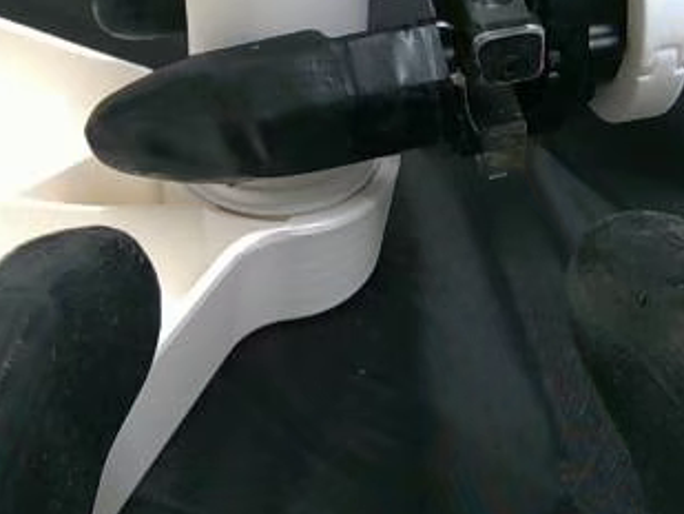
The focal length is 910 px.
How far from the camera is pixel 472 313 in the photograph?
8.65 inches

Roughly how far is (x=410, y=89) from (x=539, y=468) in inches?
3.43

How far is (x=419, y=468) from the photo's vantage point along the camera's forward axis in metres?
0.193

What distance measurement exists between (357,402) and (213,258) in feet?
0.152

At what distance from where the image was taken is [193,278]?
0.186 meters

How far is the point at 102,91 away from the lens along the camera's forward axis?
0.667 ft

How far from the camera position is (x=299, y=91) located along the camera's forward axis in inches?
6.07

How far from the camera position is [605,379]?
9.5 cm

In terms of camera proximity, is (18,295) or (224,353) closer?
(18,295)

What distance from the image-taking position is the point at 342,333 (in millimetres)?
214

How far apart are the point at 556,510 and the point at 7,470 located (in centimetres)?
14.5

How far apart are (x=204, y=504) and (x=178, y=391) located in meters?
0.023

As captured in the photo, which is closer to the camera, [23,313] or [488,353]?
[23,313]

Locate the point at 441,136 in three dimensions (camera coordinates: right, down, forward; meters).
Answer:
(0.018, -0.022, 0.164)

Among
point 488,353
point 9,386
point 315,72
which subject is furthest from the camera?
point 488,353

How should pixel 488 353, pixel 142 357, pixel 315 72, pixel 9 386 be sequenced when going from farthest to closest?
pixel 488 353 > pixel 315 72 > pixel 142 357 > pixel 9 386

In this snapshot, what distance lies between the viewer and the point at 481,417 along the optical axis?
0.660 ft

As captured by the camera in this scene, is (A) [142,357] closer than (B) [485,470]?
Yes

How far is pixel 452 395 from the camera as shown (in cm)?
20.5

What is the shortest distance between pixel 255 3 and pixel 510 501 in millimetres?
111

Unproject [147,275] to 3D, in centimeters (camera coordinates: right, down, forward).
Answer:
(-2.2, 0.2, 10.1)

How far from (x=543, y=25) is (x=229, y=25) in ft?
0.182

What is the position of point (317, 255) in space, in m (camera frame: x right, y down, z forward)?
(-0.005, 0.000, 0.195)
